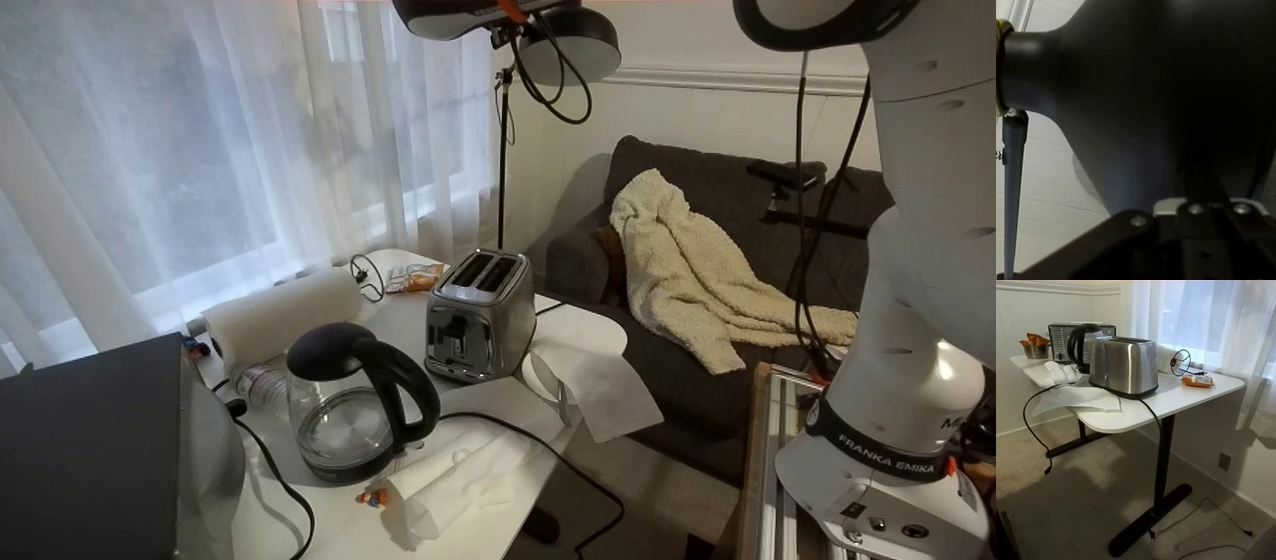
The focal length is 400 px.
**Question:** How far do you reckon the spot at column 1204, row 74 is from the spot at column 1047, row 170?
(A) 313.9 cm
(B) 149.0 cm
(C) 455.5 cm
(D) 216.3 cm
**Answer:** B

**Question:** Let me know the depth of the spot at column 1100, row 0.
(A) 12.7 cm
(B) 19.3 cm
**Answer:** B

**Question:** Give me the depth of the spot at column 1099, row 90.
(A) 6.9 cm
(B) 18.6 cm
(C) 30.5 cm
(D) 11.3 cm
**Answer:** B

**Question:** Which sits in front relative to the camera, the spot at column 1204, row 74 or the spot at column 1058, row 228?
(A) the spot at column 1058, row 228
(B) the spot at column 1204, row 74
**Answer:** B

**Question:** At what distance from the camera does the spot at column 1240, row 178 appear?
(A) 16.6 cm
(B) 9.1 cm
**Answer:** A

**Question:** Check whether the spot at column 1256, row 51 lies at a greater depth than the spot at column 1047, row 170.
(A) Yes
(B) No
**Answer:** B

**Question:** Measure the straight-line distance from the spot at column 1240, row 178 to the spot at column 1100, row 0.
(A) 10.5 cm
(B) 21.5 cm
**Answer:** A

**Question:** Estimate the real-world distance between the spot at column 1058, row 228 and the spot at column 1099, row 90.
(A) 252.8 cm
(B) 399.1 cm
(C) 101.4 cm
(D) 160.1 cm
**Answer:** D

